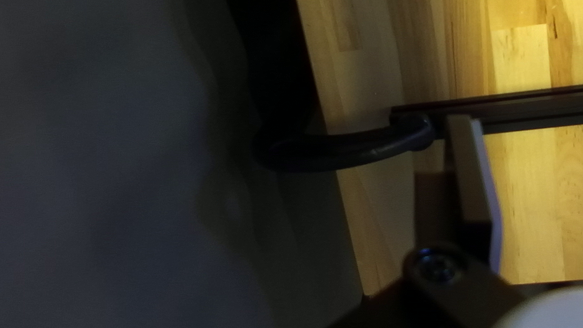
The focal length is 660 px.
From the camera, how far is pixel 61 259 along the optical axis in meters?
0.364

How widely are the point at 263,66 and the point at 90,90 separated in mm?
188

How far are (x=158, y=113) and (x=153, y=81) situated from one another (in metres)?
0.022

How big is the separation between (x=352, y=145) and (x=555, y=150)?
0.457ft

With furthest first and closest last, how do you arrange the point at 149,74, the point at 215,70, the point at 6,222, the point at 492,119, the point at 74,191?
the point at 215,70
the point at 149,74
the point at 492,119
the point at 74,191
the point at 6,222

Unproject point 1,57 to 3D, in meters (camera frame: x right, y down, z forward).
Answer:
(-0.138, -0.052, 0.342)

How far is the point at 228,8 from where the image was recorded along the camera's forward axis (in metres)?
0.546

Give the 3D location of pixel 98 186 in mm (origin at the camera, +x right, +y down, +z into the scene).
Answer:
(-107, 13, 396)

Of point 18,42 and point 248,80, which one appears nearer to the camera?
point 18,42

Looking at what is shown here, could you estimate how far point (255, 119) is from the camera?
1.865ft

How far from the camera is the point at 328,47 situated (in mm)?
425

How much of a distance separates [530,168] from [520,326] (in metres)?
0.382

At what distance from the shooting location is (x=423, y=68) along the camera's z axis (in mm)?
416

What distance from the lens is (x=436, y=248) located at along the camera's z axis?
10.4 cm

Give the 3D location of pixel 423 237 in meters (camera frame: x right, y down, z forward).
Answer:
(0.023, 0.013, 0.114)

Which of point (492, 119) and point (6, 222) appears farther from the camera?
point (492, 119)

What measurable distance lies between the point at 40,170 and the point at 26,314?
7.1 centimetres

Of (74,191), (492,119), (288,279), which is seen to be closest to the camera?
(74,191)

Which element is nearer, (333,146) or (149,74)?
(333,146)

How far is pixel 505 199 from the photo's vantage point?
0.442 metres

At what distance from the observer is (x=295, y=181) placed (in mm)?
605

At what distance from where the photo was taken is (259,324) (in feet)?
1.802

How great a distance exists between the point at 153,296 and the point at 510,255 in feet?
0.808
